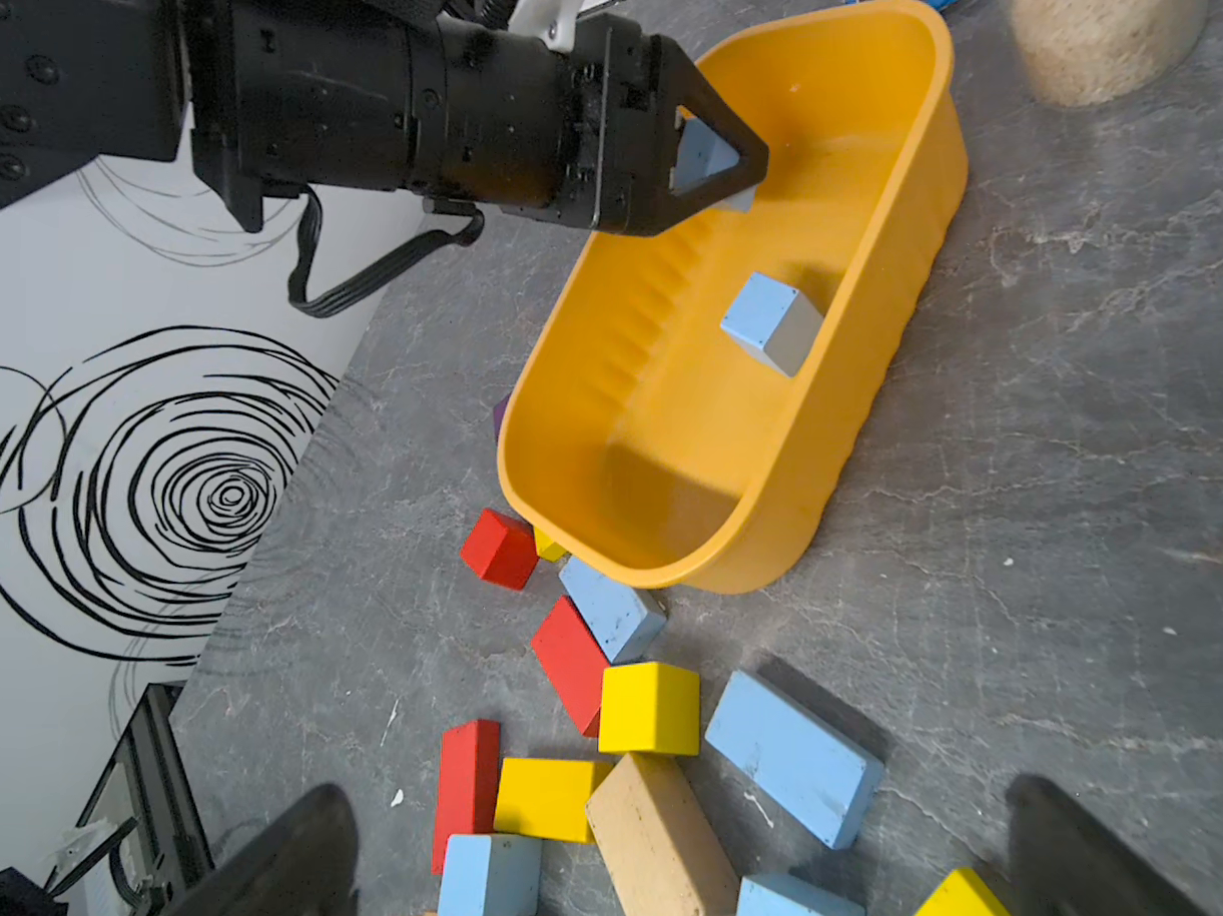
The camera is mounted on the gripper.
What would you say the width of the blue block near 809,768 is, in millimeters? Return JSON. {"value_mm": 30}
